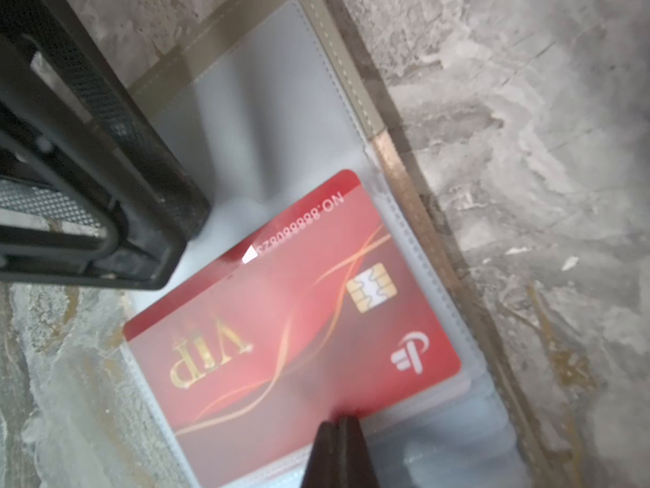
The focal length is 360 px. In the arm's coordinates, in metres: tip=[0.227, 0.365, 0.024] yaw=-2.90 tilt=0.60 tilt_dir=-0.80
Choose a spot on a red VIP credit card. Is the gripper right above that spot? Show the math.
Red VIP credit card: pixel (299, 336)
Going straight down, the gripper lands at: (343, 420)
Gap right in the picture ≈ -0.009 m
Gap up in the picture ≈ 0.025 m
Picture right, in the arm's axes = (cos(yaw), sin(yaw)) = (cos(-2.90), sin(-2.90)) = (-0.971, -0.239)
Picture up, in the arm's axes = (-sin(yaw), cos(yaw)) = (0.239, -0.971)
Move = gap right * picture right + gap up * picture up = -0.009 * (-0.971, -0.239) + 0.025 * (0.239, -0.971) = (0.015, -0.022) m
Goal = tip + move = (0.227, 0.365) + (0.015, -0.022) = (0.242, 0.343) m
Distance to move = sqrt(0.015^2 + (-0.022)^2) = 0.027 m
Lined up (within 0.02 m)? 0.027 >= 0.02, so no
